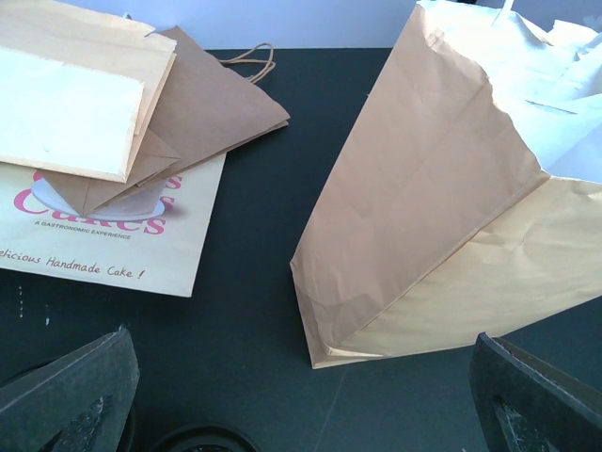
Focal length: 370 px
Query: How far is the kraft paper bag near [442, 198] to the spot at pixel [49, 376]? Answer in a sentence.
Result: A string stretched from the kraft paper bag near [442, 198] to the spot at pixel [49, 376] would measure 157 mm.
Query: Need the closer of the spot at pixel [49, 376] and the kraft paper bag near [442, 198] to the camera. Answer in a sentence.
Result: Between the spot at pixel [49, 376] and the kraft paper bag near [442, 198], the one closer to the camera is the spot at pixel [49, 376].
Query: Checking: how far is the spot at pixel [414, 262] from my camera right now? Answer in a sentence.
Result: Seen from the camera, the spot at pixel [414, 262] lies at a depth of 189 mm.
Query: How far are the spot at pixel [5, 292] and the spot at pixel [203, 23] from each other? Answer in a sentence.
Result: The spot at pixel [5, 292] and the spot at pixel [203, 23] sit about 494 mm from each other.
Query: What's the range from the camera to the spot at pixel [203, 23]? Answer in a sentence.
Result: Seen from the camera, the spot at pixel [203, 23] lies at a depth of 597 mm.
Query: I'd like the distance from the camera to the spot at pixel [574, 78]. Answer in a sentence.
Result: From the lens, the spot at pixel [574, 78] is about 251 mm away.
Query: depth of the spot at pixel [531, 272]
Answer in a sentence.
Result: From the viewpoint of this photo, the spot at pixel [531, 272] is 198 mm away.
